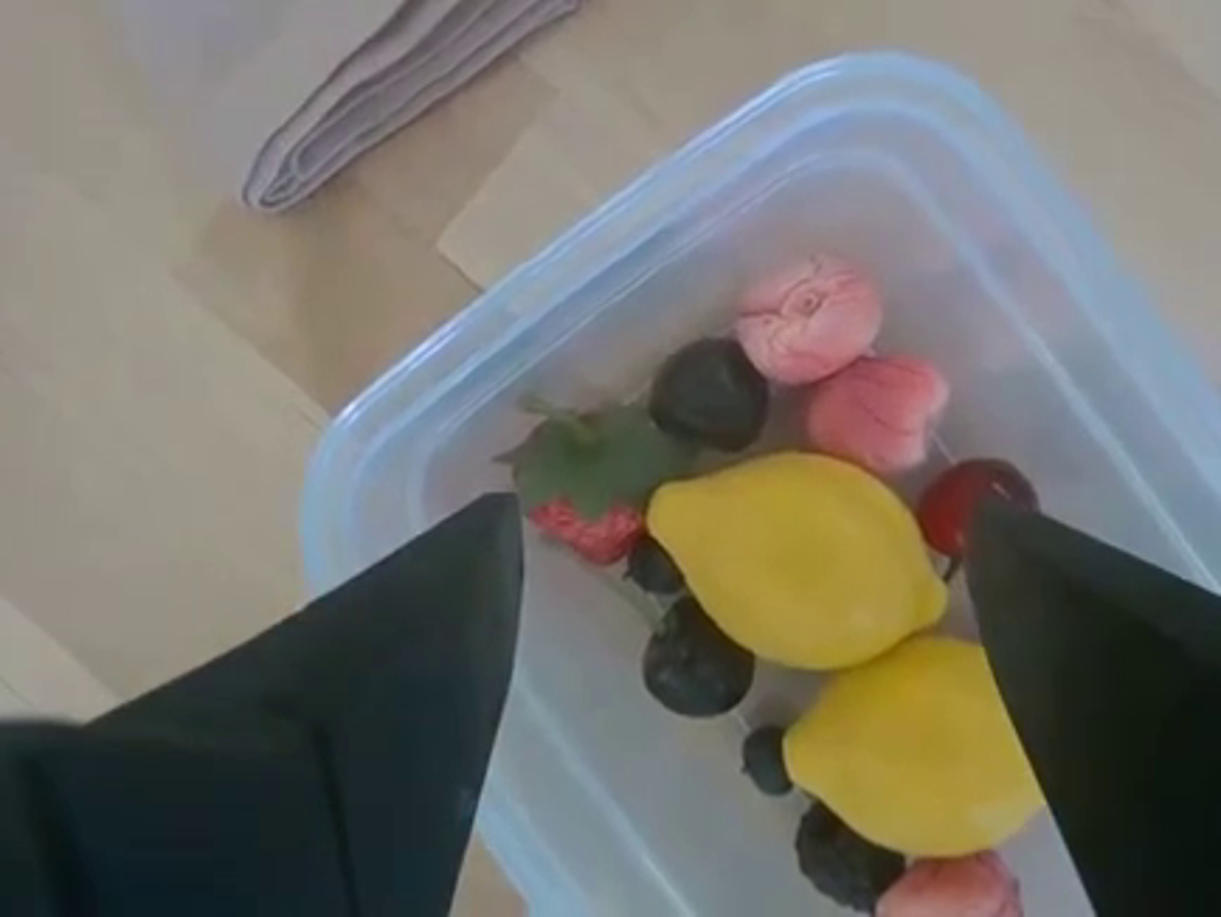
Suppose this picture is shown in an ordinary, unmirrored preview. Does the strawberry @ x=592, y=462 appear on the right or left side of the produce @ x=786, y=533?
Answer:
left
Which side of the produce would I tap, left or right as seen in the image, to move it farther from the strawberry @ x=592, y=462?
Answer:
left
